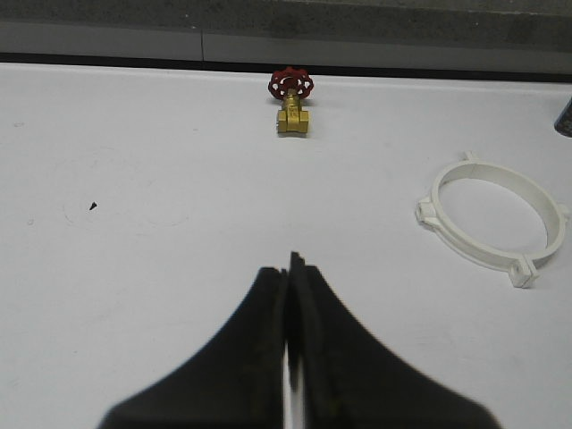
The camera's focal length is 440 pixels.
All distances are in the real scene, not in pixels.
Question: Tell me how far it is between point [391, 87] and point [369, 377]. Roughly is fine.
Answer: 54 cm

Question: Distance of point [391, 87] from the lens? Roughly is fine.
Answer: 57 cm

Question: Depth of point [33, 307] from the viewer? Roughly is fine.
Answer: 34 cm

